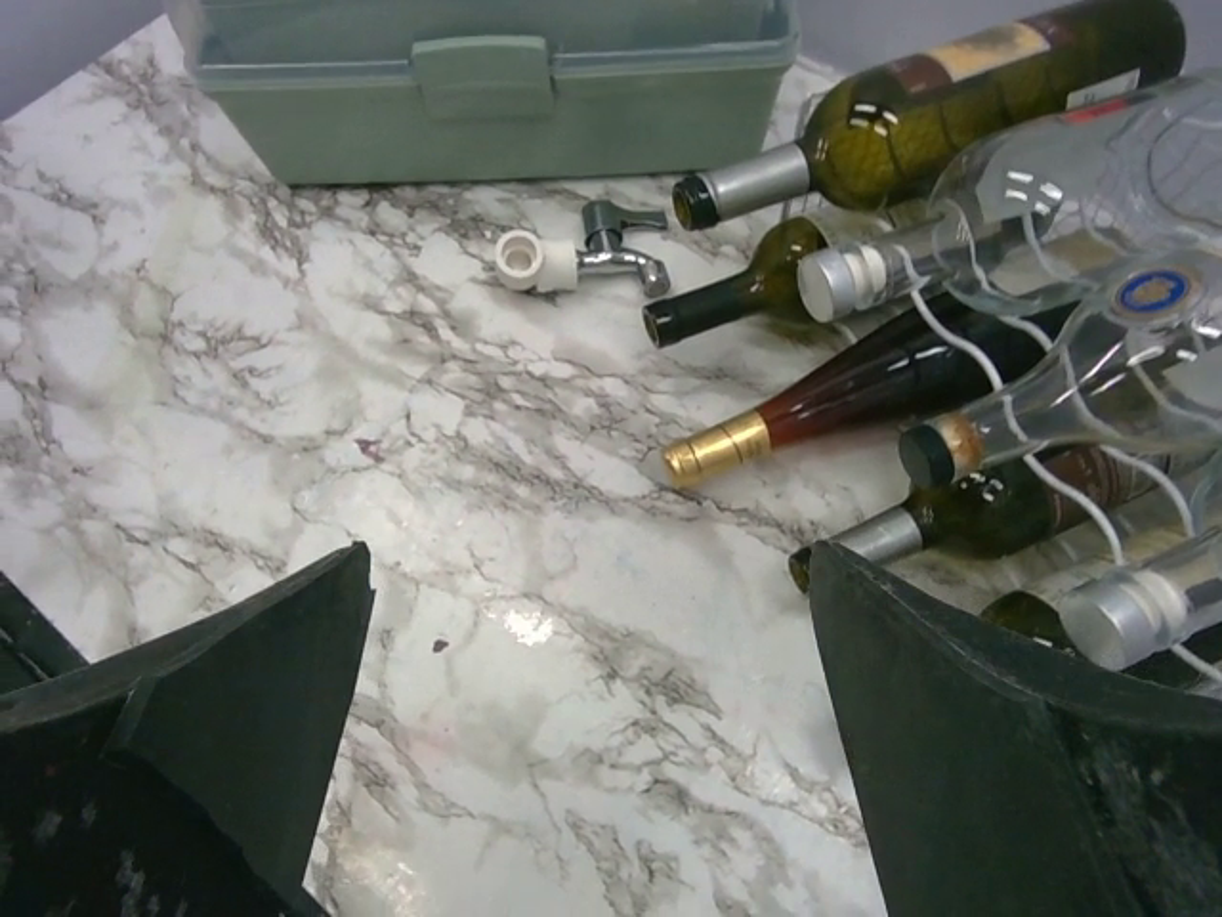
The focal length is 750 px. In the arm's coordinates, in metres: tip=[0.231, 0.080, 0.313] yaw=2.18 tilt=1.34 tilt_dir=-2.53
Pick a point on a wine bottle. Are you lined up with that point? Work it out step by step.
Wine bottle: pixel (1066, 195)
Going straight down, the gripper lands at: (634, 743)
Error right in the image ~ 0.209 m
Error up in the image ~ 0.211 m
Image right, in the arm's axes = (cos(yaw), sin(yaw)) = (cos(2.18), sin(2.18)) = (-0.572, 0.820)
Image up, in the arm's axes = (-sin(yaw), cos(yaw)) = (-0.820, -0.572)
Move = error right * image right + error up * image up = 0.209 * (-0.572, 0.820) + 0.211 * (-0.820, -0.572) = (-0.293, 0.051) m
Target = tip + move = (0.231, 0.080) + (-0.293, 0.051) = (-0.062, 0.131) m
Distance to move = sqrt((-0.293)**2 + 0.051**2) = 0.297 m
Lined up (within 0.02 m)? 0.297 >= 0.02, so no
